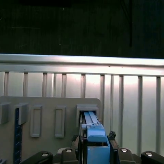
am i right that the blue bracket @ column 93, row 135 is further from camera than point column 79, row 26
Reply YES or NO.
NO

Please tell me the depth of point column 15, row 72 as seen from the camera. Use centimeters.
About 27.9 centimeters from the camera.

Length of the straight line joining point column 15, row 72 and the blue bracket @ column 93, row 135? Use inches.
I'd say 8.7 inches.

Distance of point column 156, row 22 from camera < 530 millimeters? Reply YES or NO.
NO

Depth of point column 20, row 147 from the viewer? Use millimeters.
Estimated at 263 millimeters.

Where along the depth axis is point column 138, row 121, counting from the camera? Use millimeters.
I'd say 277 millimeters.

